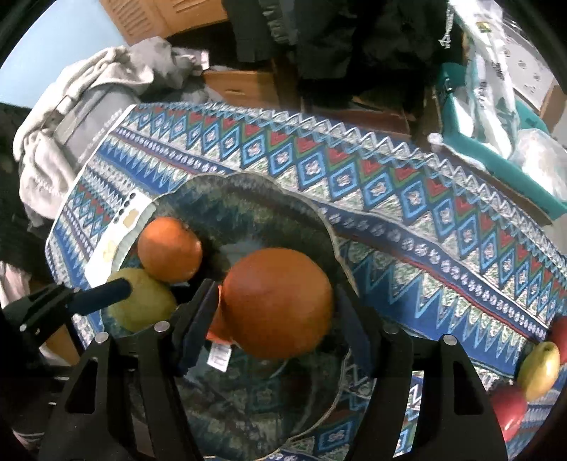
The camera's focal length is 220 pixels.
1. Is the spot at pixel (144, 114) nearer the camera than the patterned cloth at (408, 213) is?
1. Yes
2. No
2
2. The big orange at (278, 301) nearer to the lens than the spot at pixel (336, 51)?
1. No
2. Yes
2
3. Please tell me the depth of the spot at pixel (396, 174) as seen from the camera.
1. 17.6 centimeters
2. 39.8 centimeters
3. 26.5 centimeters
1
4. Looking at this photo, what's the depth of the spot at pixel (352, 290)?
1. 1.0 centimeters
2. 10.2 centimeters
3. 2.2 centimeters
4. 4.8 centimeters
2
5. Answer this for the image: the spot at pixel (379, 353) closer to the camera than the spot at pixel (142, 258)?
1. No
2. Yes
2
6. Tell me if the spot at pixel (451, 188) is nearer to the camera than 40 centimeters.
1. Yes
2. No
1
7. How far is the big orange at (278, 301) to the patterned cloth at (408, 213)?
1. 31.3 centimeters
2. 8.8 centimeters
3. 20.5 centimeters
4. 13.4 centimeters
4
